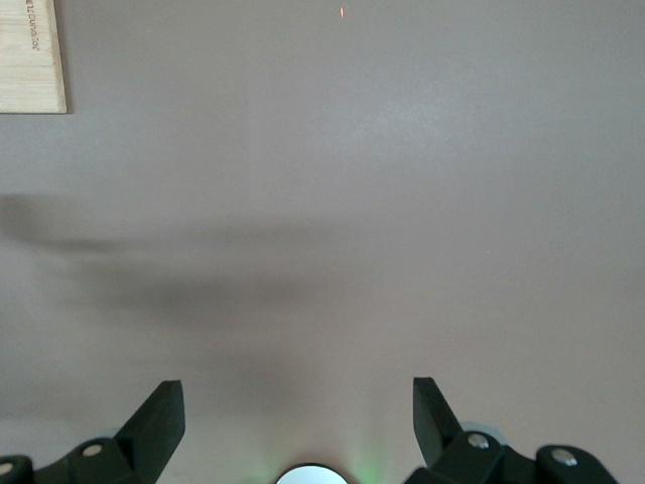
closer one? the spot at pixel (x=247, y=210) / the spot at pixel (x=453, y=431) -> the spot at pixel (x=453, y=431)
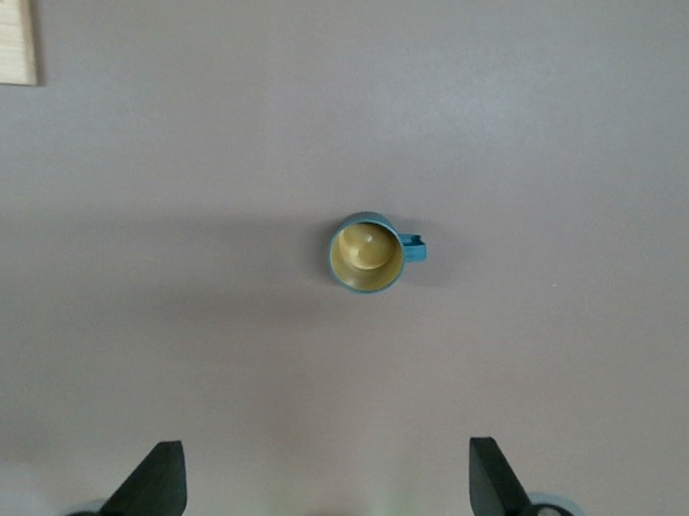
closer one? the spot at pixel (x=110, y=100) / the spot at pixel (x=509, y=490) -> the spot at pixel (x=509, y=490)
